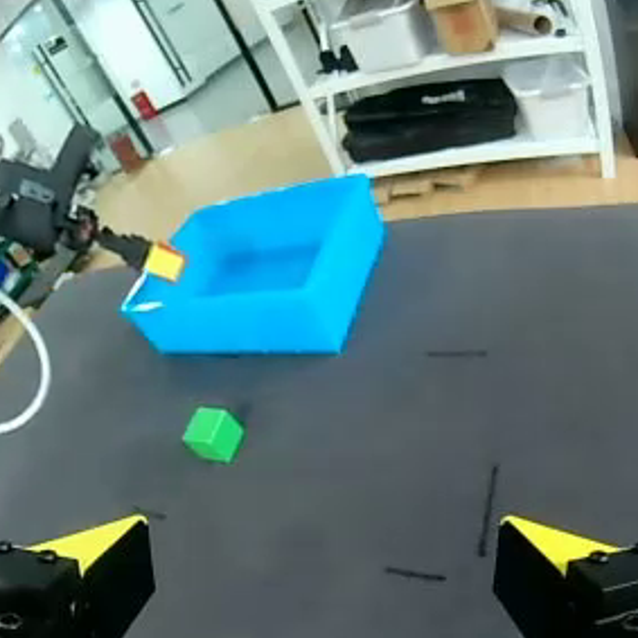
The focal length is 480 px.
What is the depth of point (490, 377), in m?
0.32
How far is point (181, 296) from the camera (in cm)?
50.0
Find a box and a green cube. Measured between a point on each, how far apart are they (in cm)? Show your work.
Box: at (264, 271), depth ≈ 51.5 cm
Green cube: at (213, 431), depth ≈ 34.9 cm
Gap across the image ≈ 15.2 cm
Depth gap = 51.5 − 34.9 = 16.6 cm
Distance = √(gap across the image² + depth gap²) = √(15.2² + 16.6²) = 22.5 cm
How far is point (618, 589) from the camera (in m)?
0.06
